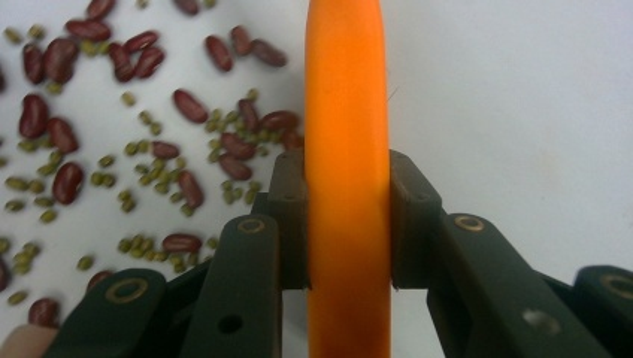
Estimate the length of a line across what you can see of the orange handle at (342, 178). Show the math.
Physical size ~ 1.9 cm
Edges: (306, 179), (388, 178)
Apparent size = sqrt((388 - 306)**2 + (179 - 178)**2) = 82 px
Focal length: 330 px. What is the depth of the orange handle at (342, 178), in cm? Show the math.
Distance = focal length * physical size / apparent size = 330 * 1.9 / 82 = 7.6 cm
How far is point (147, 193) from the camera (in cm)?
13.0
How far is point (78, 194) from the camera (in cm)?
12.4
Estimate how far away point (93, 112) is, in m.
0.127
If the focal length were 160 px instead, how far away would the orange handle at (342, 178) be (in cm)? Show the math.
Distance = focal length * physical size / apparent size = 160 * 1.9 / 82 = 3.7 cm
